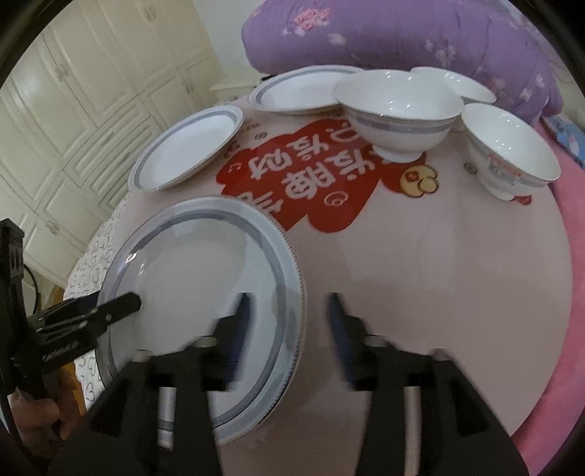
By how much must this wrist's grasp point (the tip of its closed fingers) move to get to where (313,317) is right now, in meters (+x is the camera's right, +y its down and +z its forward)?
(0.016, 0.015, 0.013)

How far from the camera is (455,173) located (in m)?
0.17

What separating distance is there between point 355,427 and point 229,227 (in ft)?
0.55

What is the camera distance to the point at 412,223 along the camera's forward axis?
0.16 meters

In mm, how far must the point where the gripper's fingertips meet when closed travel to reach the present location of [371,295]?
56

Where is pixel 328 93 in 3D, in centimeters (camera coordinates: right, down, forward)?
(6.6, -24.0, 31.1)

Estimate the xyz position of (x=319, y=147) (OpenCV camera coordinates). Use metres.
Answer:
(0.035, -0.102, 0.234)

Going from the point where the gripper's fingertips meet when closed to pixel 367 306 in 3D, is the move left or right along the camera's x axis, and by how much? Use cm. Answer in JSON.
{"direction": "right", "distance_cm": 5.1}

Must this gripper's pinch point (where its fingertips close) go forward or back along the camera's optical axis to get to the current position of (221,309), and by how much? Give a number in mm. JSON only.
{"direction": "forward", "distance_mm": 24}

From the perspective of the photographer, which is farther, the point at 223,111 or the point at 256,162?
the point at 223,111

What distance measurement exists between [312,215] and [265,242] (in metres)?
0.06

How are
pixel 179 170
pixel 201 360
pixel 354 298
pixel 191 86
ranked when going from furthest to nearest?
1. pixel 191 86
2. pixel 179 170
3. pixel 354 298
4. pixel 201 360

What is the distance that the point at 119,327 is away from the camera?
0.14 metres

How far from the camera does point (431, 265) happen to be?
13.8 centimetres

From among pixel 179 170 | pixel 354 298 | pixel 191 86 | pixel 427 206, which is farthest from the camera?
pixel 191 86

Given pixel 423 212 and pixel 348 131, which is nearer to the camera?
pixel 423 212

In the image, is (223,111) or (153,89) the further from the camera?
(153,89)

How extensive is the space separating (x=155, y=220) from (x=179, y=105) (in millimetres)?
1850

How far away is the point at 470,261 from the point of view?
0.421ft

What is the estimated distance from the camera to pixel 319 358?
12.6cm

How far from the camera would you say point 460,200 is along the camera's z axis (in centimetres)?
15.6

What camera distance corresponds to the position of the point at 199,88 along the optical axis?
1.51 meters

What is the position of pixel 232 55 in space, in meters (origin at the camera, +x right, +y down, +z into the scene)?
(-0.465, -1.537, 1.379)

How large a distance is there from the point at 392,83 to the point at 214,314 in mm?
282

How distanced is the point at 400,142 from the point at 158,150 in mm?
363

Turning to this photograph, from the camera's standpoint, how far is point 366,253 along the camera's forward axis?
15.6cm

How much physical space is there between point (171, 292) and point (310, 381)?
0.431 ft
